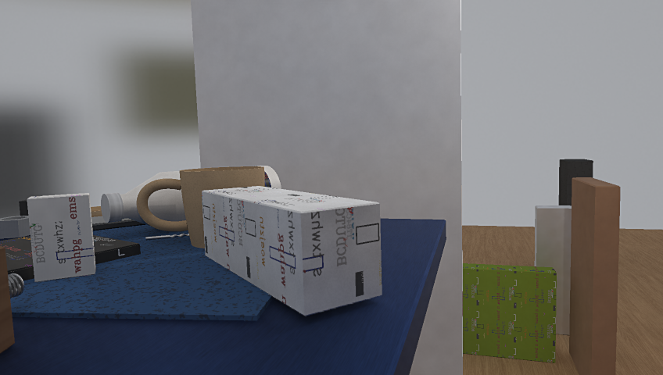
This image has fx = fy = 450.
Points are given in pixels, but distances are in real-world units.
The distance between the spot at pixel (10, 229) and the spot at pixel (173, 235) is 20.6 centimeters.
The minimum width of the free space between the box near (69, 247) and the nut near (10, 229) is 23.3 centimeters.
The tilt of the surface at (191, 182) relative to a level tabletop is 88 degrees.
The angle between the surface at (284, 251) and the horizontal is 90 degrees.
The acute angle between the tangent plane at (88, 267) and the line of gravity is 0 degrees.
